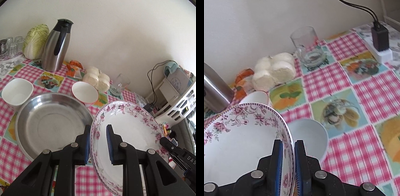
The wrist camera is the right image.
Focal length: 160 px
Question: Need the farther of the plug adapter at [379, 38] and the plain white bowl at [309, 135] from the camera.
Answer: The plug adapter.

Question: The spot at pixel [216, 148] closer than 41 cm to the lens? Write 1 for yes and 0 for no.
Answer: 1

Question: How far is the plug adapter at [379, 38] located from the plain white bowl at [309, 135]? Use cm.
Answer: 30.9 cm.

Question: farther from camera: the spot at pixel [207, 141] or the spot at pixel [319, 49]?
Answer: The spot at pixel [319, 49].

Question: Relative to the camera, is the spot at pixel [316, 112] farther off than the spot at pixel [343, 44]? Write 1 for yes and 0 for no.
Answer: 0

